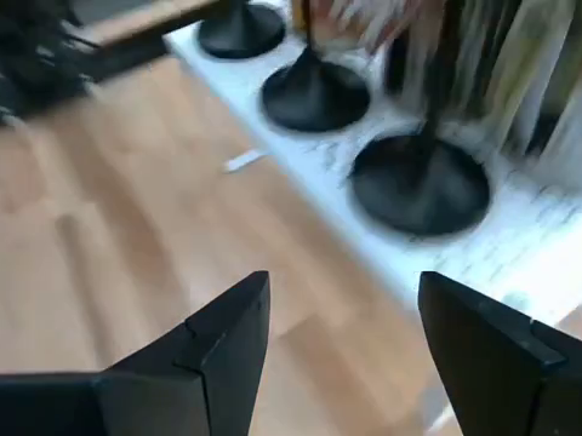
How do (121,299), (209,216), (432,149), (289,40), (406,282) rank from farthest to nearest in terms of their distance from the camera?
1. (209,216)
2. (121,299)
3. (289,40)
4. (432,149)
5. (406,282)

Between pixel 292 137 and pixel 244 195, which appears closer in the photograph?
pixel 292 137

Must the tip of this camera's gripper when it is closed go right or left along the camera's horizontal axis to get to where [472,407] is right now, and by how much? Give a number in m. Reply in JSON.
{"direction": "right", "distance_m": 0.020}

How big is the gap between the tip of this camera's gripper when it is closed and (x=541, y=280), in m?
0.104

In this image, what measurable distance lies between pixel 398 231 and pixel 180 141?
0.355 metres

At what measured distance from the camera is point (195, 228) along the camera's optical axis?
39.6cm

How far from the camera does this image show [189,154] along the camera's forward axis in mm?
459

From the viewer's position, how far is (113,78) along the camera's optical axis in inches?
22.13

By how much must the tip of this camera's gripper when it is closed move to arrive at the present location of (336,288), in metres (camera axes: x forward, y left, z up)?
(0.235, -0.024, -0.043)

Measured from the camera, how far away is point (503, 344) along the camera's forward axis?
0.065 metres

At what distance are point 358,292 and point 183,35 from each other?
0.251 m

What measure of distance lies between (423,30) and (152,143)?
1.193 ft

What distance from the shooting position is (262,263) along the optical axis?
36.6 centimetres

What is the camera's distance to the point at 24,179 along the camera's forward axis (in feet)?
1.508

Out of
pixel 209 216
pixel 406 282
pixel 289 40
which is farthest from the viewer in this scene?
pixel 209 216

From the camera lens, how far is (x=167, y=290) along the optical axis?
359mm

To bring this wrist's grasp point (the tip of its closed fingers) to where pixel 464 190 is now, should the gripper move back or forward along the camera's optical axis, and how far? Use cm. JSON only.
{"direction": "forward", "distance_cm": 7.6}

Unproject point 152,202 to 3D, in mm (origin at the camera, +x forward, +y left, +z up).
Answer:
(421, 145, 16)

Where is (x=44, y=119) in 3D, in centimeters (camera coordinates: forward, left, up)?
(52.1, 31.8, 12.7)

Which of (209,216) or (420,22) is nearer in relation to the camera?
(420,22)

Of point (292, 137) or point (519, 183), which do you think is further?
point (292, 137)

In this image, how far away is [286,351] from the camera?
315mm

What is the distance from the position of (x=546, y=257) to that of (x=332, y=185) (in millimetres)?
105

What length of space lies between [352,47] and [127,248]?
27.8cm

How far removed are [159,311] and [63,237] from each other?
143mm

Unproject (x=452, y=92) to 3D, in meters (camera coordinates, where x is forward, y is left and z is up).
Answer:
(0.198, -0.084, 0.065)

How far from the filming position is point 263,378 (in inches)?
12.00
